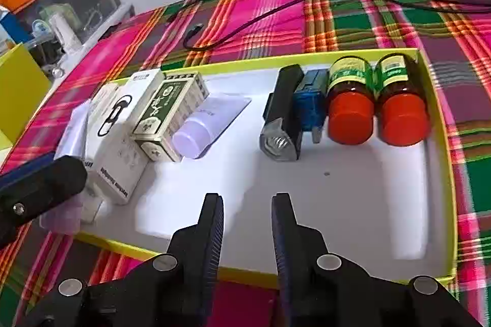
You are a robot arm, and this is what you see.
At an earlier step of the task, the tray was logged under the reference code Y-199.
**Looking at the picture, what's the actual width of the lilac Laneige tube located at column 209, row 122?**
1.0 inches

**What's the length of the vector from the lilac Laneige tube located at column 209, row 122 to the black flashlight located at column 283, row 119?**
2.3 inches

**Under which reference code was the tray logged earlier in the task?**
The tray was logged under the reference code Y-199.

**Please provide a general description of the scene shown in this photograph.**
A shallow white tray with a yellow rim rests on a brightly coloured plaid cloth. It holds cartons, a lilac tube, a black object beside a blue one, and two dark bottles with red caps. The black fingers of a gripper extend into view from the bottom edge.

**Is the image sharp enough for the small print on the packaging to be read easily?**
No, the image is somewhat soft, and the small print is not easily legible.

